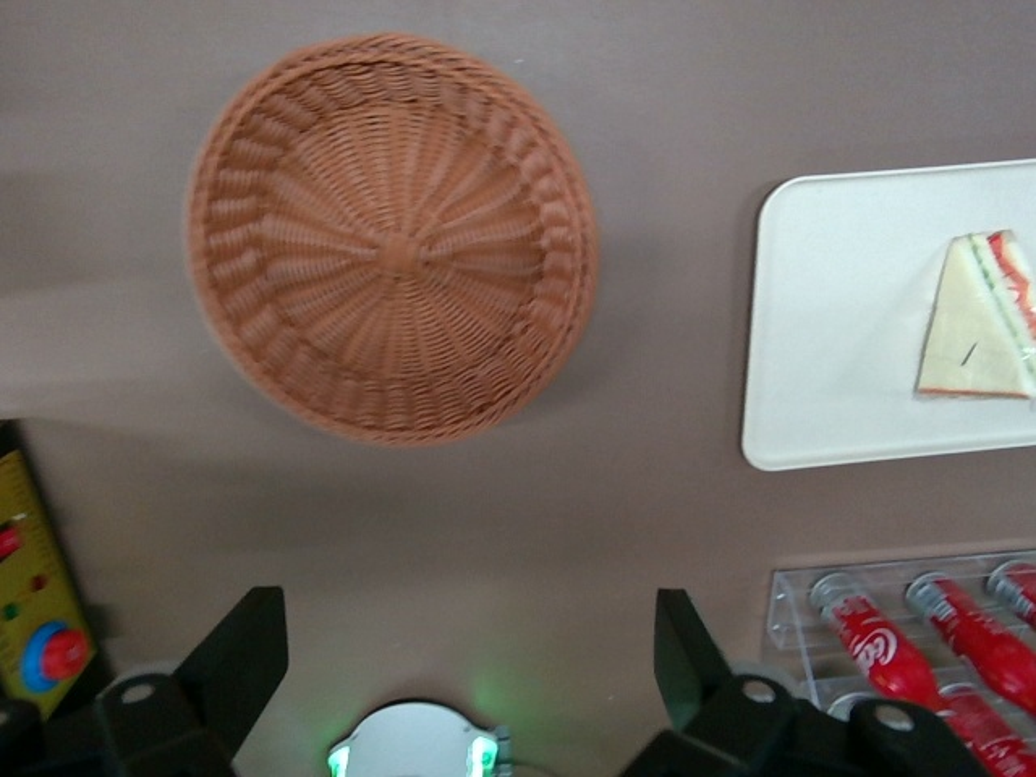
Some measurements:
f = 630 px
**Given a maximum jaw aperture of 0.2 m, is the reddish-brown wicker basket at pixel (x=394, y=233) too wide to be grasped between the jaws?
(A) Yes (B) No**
A

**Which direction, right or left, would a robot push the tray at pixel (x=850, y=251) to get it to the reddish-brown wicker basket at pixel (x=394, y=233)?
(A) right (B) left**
B

